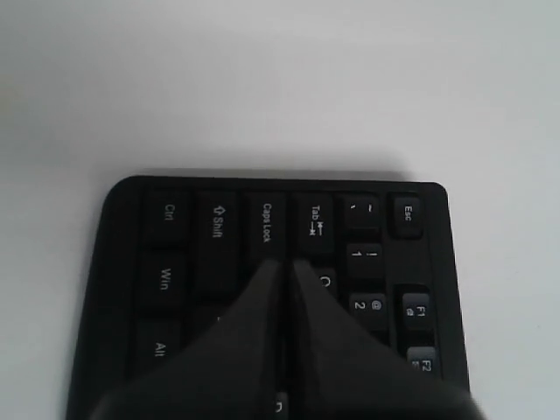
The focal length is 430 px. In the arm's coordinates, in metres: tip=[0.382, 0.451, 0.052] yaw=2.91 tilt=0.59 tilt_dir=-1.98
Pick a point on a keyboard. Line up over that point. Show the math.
Keyboard: at (181, 242)
Going straight down, the gripper lands at: (262, 306)
Gap right in the picture ≈ -0.033 m
Gap up in the picture ≈ 0.024 m
Picture right, in the arm's axes = (cos(yaw), sin(yaw)) = (cos(2.91), sin(2.91)) = (-0.973, 0.230)
Picture up, in the arm's axes = (-sin(yaw), cos(yaw)) = (-0.230, -0.973)
Move = gap right · picture right + gap up · picture up = -0.033 · (-0.973, 0.230) + 0.024 · (-0.230, -0.973) = (0.027, -0.031) m
Goal = tip + move = (0.382, 0.451) + (0.027, -0.031) = (0.409, 0.420) m
Distance to move = √(0.027² + (-0.031)²) = 0.041 m
Lined up to begin with (within 0.02 m)? 0.041 ≥ 0.02, so no
